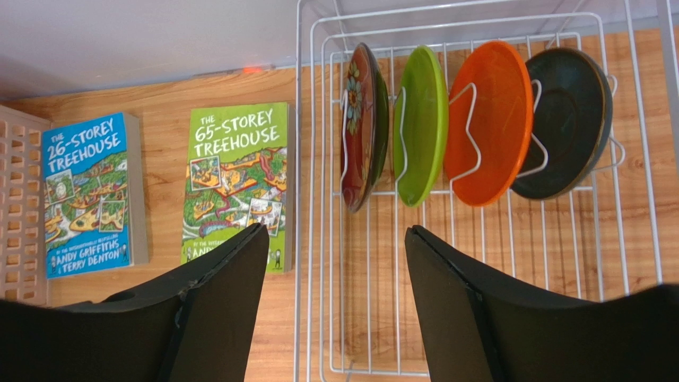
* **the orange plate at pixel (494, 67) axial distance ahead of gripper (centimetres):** 20
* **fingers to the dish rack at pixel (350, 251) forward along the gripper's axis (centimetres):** 12
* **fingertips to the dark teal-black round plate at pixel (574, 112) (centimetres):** 26
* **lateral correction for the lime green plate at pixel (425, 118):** right
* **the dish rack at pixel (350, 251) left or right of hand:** right
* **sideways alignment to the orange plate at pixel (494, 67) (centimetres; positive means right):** +14
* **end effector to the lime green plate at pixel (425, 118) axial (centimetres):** 14
